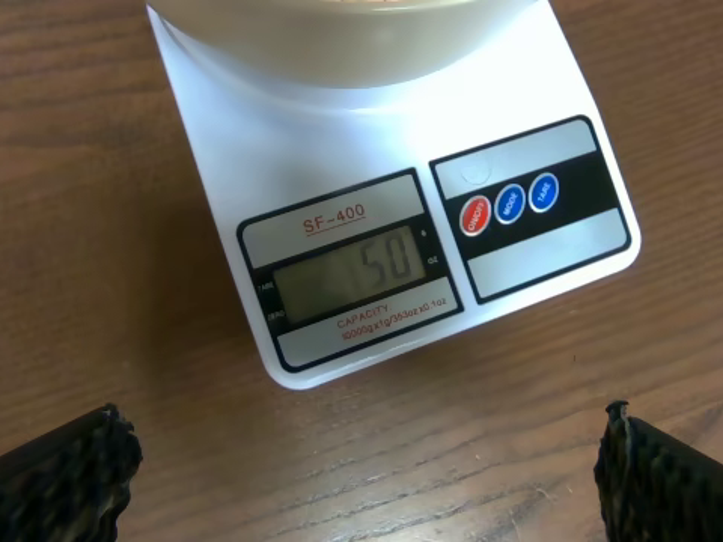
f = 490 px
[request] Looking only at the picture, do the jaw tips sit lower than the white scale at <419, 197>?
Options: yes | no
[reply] yes
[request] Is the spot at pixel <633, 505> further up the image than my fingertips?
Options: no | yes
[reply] no
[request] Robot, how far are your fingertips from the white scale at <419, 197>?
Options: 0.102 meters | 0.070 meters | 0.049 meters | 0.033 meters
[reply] 0.102 meters
